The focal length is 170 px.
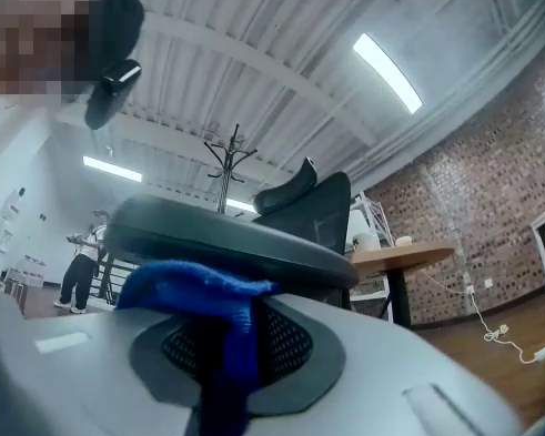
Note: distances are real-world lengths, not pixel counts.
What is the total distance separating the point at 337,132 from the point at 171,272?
2739mm

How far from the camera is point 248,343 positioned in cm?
9.0

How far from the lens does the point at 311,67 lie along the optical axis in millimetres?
1518

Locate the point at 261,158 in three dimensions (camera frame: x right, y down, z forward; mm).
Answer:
(-172, -1021, 2755)

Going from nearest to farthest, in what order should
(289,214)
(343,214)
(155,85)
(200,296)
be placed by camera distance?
1. (200,296)
2. (343,214)
3. (289,214)
4. (155,85)

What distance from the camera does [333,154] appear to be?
2660mm

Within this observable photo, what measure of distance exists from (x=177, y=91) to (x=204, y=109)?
45.4 centimetres

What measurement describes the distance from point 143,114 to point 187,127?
72.9cm

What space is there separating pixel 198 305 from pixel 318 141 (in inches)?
108.33

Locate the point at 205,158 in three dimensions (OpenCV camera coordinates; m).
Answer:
(-0.986, -0.907, 2.296)

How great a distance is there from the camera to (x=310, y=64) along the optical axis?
4.896ft

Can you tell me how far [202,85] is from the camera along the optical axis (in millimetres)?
1644

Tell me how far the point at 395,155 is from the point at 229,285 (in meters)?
3.045

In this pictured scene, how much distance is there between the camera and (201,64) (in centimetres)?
140.6

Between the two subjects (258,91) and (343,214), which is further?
(258,91)

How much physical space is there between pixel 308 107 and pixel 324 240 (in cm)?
217.7

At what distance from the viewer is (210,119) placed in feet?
6.773

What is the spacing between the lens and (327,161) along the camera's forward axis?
279.3cm

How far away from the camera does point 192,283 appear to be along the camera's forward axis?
7.6cm

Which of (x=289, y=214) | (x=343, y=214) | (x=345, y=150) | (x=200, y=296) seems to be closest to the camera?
(x=200, y=296)

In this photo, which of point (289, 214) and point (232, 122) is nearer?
point (289, 214)

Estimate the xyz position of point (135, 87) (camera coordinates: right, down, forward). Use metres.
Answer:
(-1.774, -1.779, 1.418)

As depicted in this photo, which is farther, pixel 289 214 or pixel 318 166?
pixel 318 166
